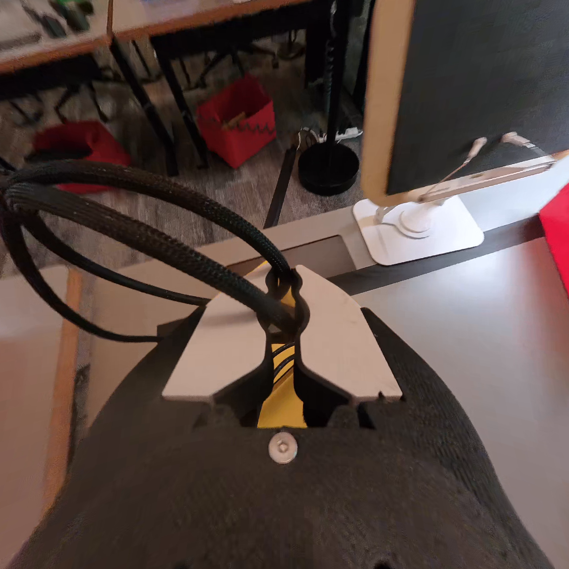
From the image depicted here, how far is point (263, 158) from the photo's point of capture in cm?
163.1

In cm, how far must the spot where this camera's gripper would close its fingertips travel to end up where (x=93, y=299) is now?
51.9

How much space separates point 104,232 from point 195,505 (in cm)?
6.7

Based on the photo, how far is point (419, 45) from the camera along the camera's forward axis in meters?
0.231

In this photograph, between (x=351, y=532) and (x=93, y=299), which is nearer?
(x=351, y=532)

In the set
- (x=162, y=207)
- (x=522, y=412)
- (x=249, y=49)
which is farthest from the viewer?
(x=249, y=49)

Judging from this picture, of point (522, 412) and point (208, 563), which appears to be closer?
point (208, 563)

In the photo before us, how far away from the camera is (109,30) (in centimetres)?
96.5

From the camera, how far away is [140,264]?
512 mm

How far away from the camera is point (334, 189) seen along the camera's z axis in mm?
1416

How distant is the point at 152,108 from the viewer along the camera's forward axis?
1455 millimetres

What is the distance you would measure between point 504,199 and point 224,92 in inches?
66.39

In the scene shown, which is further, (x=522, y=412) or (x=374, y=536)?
(x=522, y=412)

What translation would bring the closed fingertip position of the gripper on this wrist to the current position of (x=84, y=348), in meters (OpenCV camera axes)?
(-0.385, 0.132, 0.316)

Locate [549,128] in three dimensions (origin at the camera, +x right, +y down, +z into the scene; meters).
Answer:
(0.347, -0.205, 0.313)

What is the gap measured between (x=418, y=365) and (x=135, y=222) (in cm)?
9.3

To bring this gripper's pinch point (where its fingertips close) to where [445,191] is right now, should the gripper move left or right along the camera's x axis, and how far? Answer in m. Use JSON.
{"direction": "right", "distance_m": 0.220}

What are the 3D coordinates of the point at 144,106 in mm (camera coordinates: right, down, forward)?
(-841, -1072, 1436)

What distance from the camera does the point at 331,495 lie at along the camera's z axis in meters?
0.043

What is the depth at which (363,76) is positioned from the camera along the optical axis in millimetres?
1611

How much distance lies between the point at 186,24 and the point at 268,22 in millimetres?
363

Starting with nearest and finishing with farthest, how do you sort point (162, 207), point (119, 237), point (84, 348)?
1. point (119, 237)
2. point (84, 348)
3. point (162, 207)

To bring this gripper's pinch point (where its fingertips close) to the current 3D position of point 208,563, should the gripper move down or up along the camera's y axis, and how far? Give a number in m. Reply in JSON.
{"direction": "down", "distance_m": 0.052}

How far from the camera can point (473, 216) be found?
500 millimetres

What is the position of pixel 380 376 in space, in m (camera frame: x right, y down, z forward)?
(0.028, 0.027, 0.069)

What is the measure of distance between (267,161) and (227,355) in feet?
5.787

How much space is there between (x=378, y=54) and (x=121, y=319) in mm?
553
